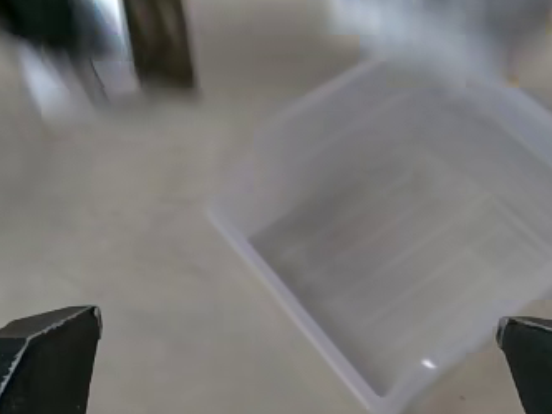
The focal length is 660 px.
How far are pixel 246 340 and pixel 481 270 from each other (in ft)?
0.303

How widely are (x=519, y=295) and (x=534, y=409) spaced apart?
155mm

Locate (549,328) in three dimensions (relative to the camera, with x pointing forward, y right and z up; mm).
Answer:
(90, 37, -17)

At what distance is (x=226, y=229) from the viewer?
26.6 centimetres

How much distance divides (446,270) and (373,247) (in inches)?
1.13

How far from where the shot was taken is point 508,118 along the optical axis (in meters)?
0.292

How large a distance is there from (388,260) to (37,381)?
0.194 m

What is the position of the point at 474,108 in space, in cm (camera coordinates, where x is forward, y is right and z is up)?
(29.6, 8.7, 4.2)

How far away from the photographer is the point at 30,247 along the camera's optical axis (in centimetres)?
26.7

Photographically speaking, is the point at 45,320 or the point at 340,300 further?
the point at 340,300

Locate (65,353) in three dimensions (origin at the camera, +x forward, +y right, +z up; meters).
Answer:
(0.084, -0.028, -0.019)

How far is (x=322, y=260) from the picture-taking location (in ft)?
0.837

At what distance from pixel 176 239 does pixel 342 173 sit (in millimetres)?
75

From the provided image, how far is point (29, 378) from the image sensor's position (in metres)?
0.070

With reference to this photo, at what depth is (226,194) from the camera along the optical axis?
276 millimetres

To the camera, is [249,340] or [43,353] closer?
[43,353]

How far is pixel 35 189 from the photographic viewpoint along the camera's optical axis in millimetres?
284

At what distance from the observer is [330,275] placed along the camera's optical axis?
9.87 inches

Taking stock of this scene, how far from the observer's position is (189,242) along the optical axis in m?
0.263

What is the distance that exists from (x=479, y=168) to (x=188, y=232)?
12.3 cm
